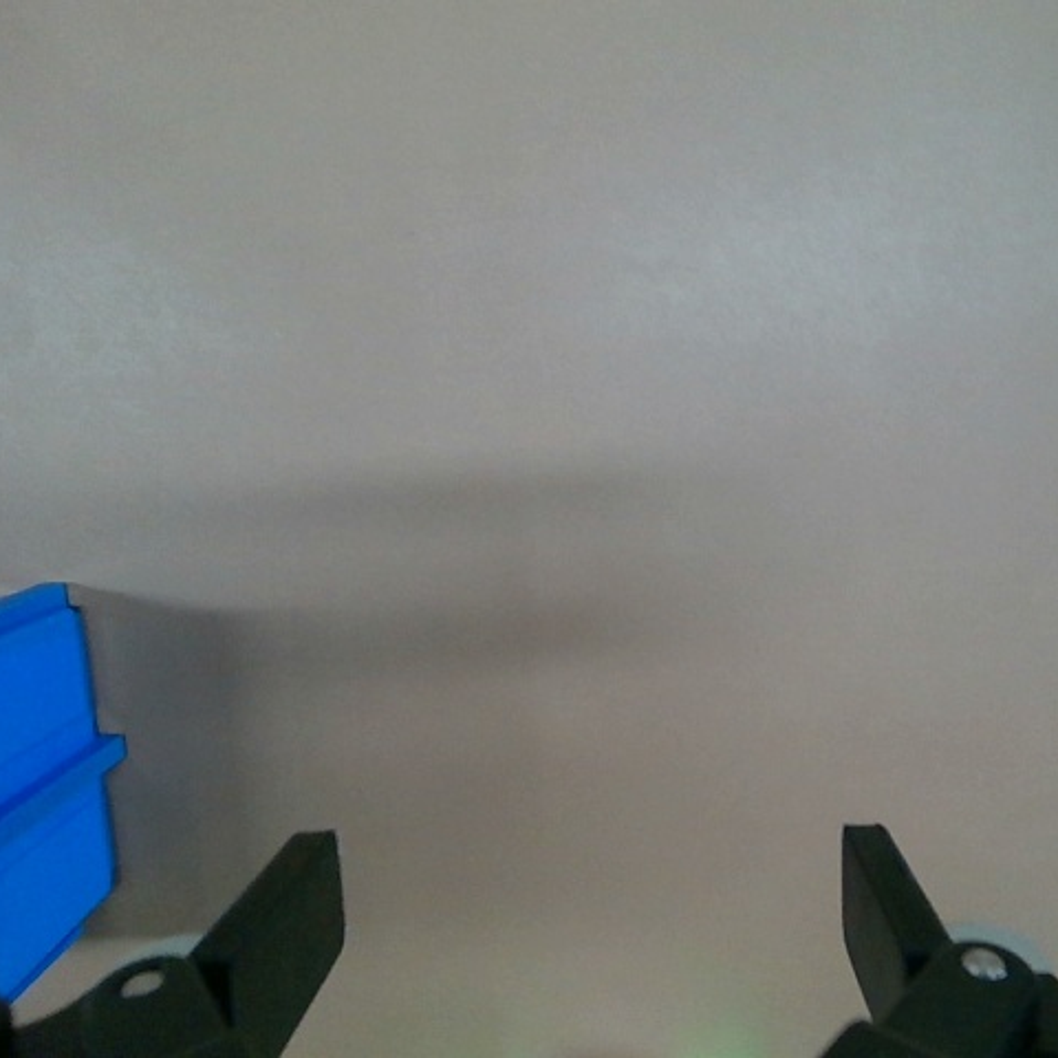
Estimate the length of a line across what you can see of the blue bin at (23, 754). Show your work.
True size ≈ 25.6 cm
Edge pixels: (31, 589), (31, 981)
Apparent size = 981 - 589 = 392 px
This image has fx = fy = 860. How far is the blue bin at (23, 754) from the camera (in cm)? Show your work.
Distance = focal length · true size / apparent size = 860 · 25.6 / 392 = 56.2 cm
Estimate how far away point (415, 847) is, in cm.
64.1
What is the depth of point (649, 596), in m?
0.594
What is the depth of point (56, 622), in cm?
58.2
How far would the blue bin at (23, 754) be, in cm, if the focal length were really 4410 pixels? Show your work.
Distance = focal length · true size / apparent size = 4410 · 25.6 / 392 = 288.0 cm
